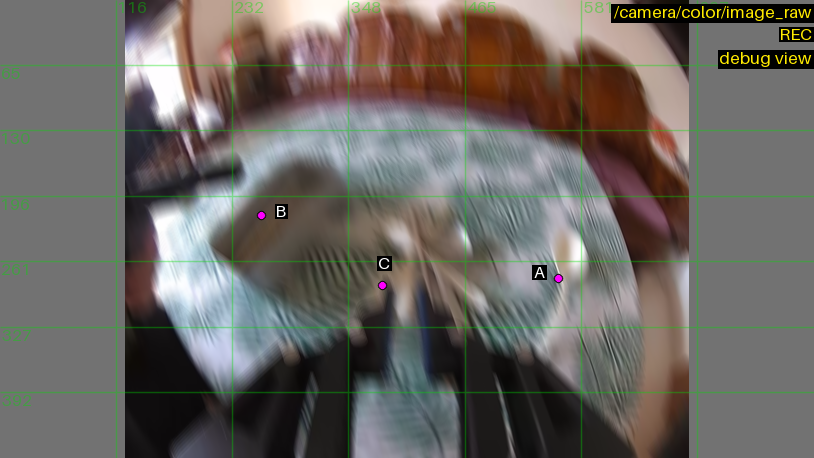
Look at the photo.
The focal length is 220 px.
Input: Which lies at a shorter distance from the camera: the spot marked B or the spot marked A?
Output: the spot marked A
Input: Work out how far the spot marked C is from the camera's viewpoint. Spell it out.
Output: twenty-three centimetres
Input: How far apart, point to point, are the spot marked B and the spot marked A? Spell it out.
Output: forty-four centimetres
